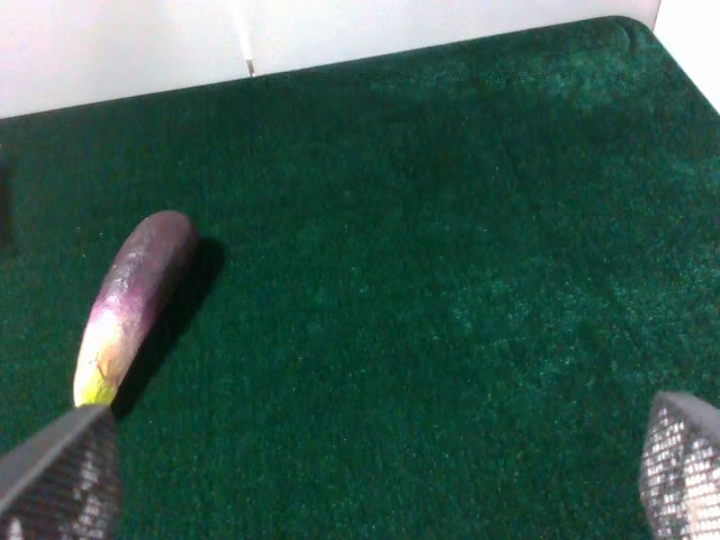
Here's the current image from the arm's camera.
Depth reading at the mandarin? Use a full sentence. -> No mandarin in view, so I can't say.
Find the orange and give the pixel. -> I'd need a view that shows the orange, and this one doesn't.
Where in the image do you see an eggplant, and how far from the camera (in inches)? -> (136, 297), 17.3 inches
